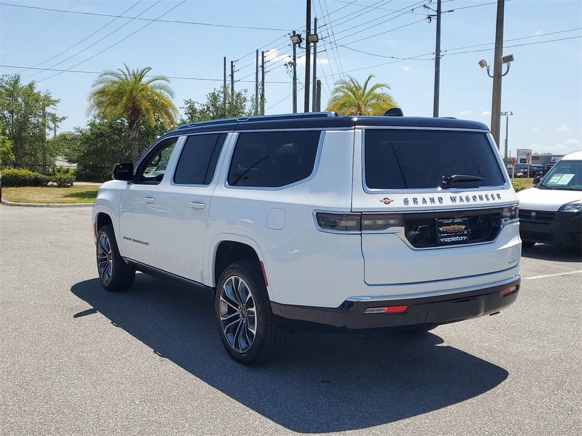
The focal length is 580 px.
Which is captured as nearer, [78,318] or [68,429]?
[68,429]

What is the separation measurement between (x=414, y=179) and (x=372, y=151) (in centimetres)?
37

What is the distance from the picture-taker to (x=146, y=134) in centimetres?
3641

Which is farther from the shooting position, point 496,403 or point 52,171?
point 52,171

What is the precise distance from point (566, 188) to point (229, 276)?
28.2ft

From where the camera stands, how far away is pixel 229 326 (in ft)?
15.9

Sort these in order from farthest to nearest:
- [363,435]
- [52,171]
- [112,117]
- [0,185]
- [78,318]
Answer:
[52,171] > [112,117] > [0,185] > [78,318] > [363,435]

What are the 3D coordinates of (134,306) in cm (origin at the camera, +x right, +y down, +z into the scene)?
(-175, 99, 656)

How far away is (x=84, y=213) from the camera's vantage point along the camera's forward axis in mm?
18141

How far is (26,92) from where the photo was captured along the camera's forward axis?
163 feet

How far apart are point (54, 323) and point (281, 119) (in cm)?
312

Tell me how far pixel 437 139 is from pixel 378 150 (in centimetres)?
58

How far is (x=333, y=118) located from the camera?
4.27m

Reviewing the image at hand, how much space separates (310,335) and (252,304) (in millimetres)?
1125

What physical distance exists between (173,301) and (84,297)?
1080mm

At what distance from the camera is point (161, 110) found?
1091 inches

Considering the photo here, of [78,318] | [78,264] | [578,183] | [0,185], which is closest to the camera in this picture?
[78,318]

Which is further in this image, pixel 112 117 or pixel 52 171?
pixel 52 171

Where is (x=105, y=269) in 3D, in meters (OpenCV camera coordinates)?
(-2.32, 0.65, 7.32)

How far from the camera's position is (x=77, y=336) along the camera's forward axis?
5387 mm

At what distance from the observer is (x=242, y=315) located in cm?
473

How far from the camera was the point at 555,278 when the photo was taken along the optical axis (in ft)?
27.7

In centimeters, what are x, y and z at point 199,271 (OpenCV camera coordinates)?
(-83, 48, 526)
